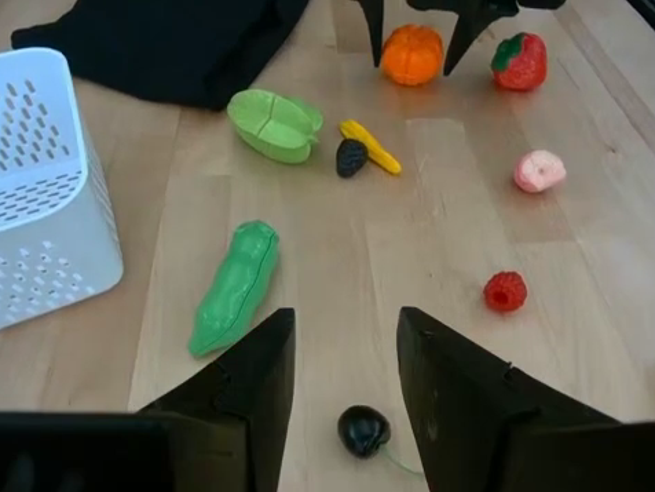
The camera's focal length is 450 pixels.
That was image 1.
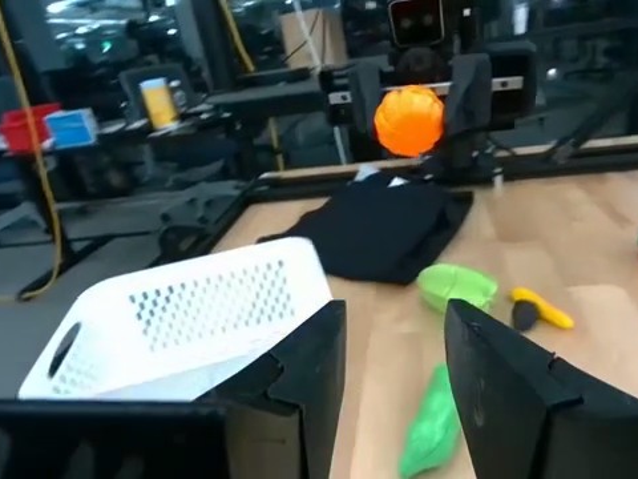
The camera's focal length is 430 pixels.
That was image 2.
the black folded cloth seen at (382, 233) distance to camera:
523 mm
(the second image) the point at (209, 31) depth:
1070 mm
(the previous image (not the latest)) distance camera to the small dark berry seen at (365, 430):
209 mm
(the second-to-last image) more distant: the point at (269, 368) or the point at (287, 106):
the point at (287, 106)
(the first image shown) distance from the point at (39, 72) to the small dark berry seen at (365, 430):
292 mm
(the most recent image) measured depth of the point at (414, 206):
565 mm
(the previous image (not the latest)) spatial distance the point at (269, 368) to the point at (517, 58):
385 mm
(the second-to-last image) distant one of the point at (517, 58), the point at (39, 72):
the point at (517, 58)
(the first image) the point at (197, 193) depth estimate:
317 mm
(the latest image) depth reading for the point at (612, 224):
480 mm
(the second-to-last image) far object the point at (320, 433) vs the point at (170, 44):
the point at (170, 44)
